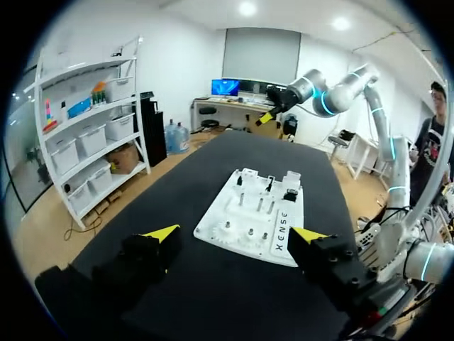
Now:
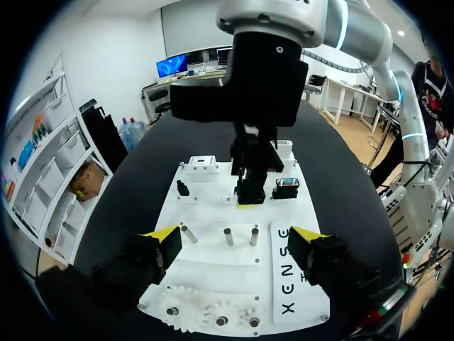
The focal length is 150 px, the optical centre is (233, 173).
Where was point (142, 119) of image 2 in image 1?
[187, 126]
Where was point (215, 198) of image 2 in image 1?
[253, 191]
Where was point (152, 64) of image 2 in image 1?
[207, 79]
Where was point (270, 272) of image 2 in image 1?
[273, 227]
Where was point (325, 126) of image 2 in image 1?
[330, 174]
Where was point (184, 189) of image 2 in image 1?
[240, 181]
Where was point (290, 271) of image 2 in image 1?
[283, 230]
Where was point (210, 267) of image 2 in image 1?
[245, 217]
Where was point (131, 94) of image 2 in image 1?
[182, 100]
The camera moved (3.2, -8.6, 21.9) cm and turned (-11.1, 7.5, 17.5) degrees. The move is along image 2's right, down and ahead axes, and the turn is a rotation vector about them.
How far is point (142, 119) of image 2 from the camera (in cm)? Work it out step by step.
Same point in image 1: (187, 126)
Lens distortion: too large to triangulate
Depth by eye ≈ 218.0 cm
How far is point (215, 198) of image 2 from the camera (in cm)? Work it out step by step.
Same point in image 1: (253, 191)
Lens distortion: small
Without the rotation = (253, 191) rotated by (11.1, -7.5, -17.5) degrees = (234, 158)
Parallax in y = 158 − 198 = -40 px
Pixels from centre = 158 − 173 = -15 px
Depth = (focal length × move down − pixels from centre × move ahead) / parallax = (150 × (-8.6) − (-15) × 21.9) / (-40) = (-1290 − (-328.5)) / (-40) = -961.5 / (-40) = 24.0 cm
